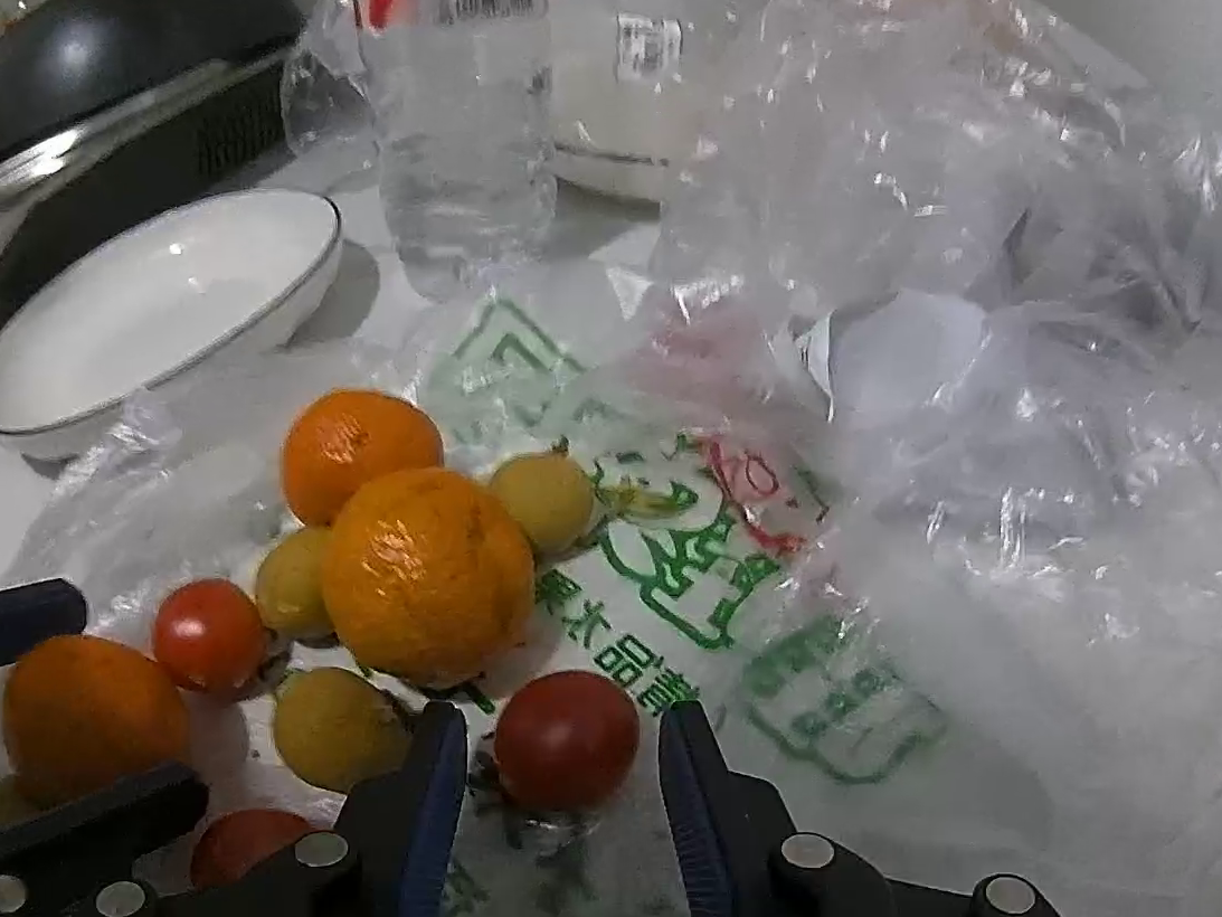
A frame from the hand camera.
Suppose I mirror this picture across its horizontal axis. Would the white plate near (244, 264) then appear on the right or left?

left

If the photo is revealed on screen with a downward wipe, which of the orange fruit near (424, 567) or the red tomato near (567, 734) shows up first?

the orange fruit

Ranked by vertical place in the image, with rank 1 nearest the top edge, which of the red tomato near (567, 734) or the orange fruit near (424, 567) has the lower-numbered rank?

the orange fruit

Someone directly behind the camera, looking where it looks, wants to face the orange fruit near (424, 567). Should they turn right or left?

left

